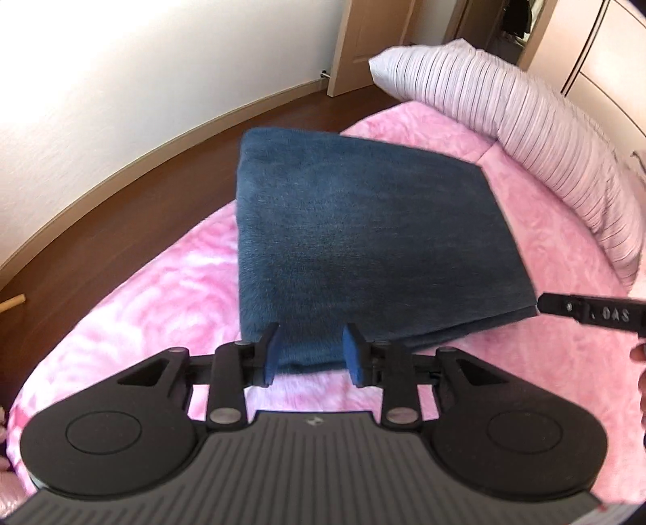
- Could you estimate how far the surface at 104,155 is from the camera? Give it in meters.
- ~0.896 m
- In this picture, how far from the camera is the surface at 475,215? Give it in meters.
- ~0.330 m
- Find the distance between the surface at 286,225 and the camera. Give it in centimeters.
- ~26.1 cm
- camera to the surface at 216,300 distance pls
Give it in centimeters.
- ~21.2 cm
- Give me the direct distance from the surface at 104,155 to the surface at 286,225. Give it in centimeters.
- ~107.1 cm
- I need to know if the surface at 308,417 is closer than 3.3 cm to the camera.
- no
